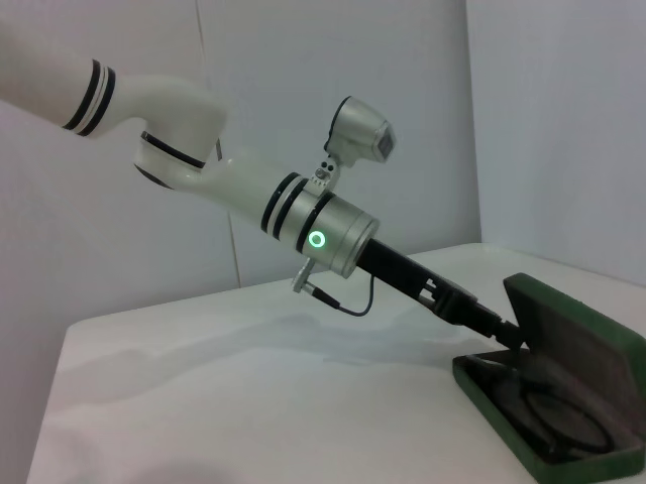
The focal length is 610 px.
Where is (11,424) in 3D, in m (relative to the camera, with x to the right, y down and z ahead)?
(-0.363, 0.206, 0.703)

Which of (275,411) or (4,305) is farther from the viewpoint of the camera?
(4,305)

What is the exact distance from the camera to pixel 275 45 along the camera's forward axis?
0.72 metres

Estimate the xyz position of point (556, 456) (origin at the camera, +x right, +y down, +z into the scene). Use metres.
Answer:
(0.129, 0.121, 0.350)

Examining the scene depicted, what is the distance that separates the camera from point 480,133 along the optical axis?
0.83 metres

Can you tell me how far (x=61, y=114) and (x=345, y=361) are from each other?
29.0 cm

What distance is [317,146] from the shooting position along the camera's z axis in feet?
2.54

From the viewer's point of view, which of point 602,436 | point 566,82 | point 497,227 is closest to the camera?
point 602,436

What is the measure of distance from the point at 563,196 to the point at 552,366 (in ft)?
1.09

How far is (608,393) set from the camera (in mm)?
383

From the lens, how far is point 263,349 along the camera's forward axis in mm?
559

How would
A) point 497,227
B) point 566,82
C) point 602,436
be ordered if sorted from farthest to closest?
point 497,227 → point 566,82 → point 602,436

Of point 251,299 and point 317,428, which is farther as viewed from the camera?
point 251,299

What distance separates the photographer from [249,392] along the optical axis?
1.574 feet

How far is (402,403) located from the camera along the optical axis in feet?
1.45

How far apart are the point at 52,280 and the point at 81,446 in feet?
1.02

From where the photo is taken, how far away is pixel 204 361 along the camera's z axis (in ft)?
1.78

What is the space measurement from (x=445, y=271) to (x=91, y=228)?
0.42 metres

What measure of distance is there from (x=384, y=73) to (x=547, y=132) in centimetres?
21.7

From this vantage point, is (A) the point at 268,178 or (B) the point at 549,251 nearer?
(A) the point at 268,178

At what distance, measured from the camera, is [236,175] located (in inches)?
17.21

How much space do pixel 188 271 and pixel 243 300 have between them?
0.09m

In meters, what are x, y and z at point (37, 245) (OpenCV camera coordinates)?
(-0.316, 0.002, 0.668)
